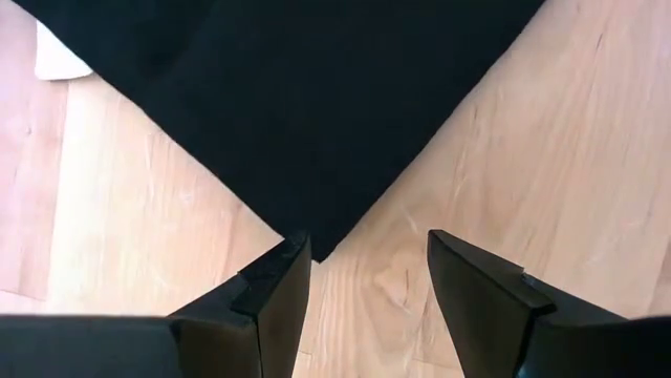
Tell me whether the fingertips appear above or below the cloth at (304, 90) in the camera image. In the camera image, the fingertips are below the cloth at (304, 90).
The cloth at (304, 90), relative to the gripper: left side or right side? It's left for the cloth at (304, 90).
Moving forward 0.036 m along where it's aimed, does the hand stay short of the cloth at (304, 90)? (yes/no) yes
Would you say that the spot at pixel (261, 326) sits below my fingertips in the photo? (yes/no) Yes.
